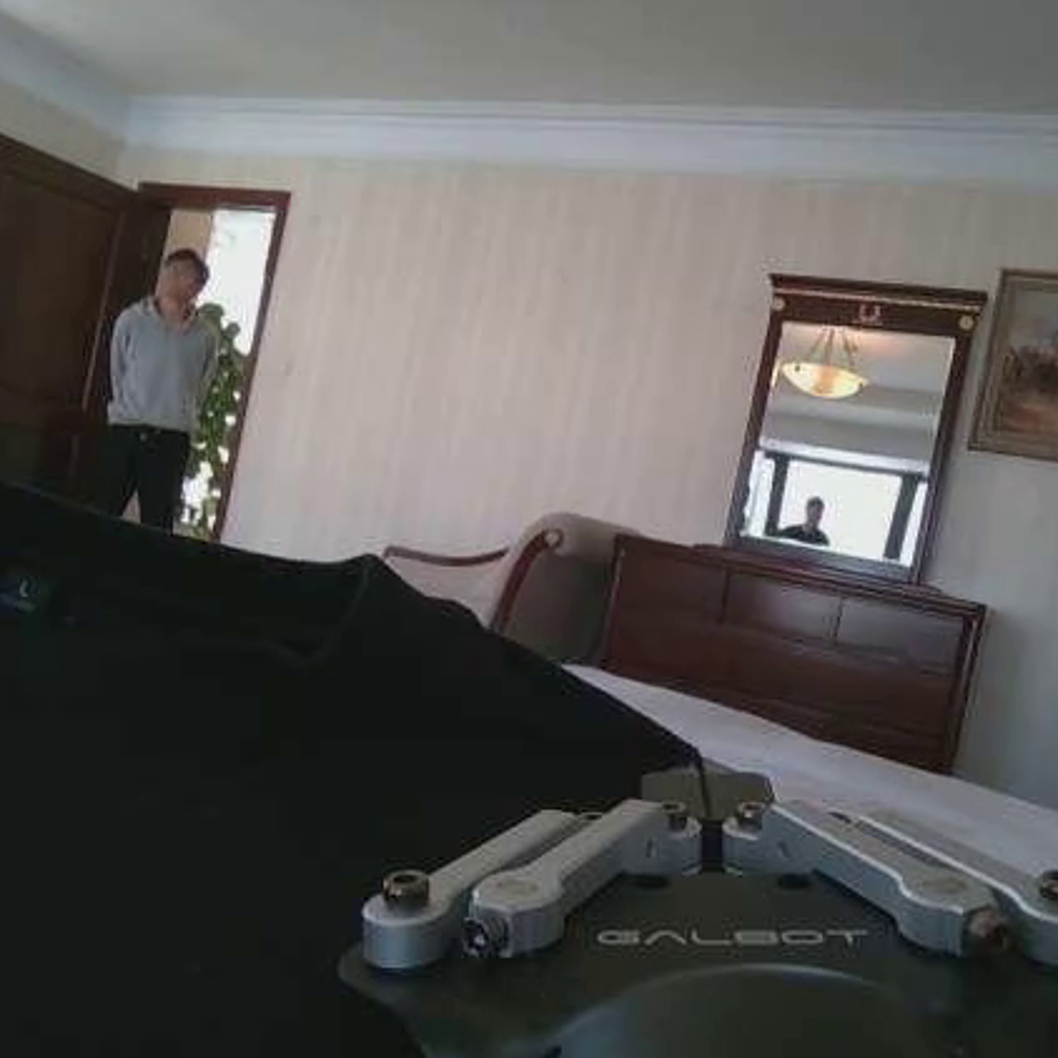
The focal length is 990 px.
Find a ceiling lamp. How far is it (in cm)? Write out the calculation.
Location: (816, 374)
Edge pixels: (802, 393), (856, 348)
Apparent size = sqrt((856 - 802)**2 + (393 - 348)**2) = 70 px
True size ~ 23.7 cm
Depth = focal length * true size / apparent size = 990 * 23.7 / 70 = 335.2 cm
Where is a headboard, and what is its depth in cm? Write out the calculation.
Location: (848, 658)
Edge pixels: (611, 610), (969, 688)
Apparent size = sqrt((969 - 611)**2 + (688 - 610)**2) = 366 px
True size ~ 111.7 cm
Depth = focal length * true size / apparent size = 990 * 111.7 / 366 = 302.1 cm
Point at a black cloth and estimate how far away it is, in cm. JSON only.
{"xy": [146, 457], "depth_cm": 449.0}
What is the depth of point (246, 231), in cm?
453.9
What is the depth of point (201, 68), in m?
4.207
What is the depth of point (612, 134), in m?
3.824
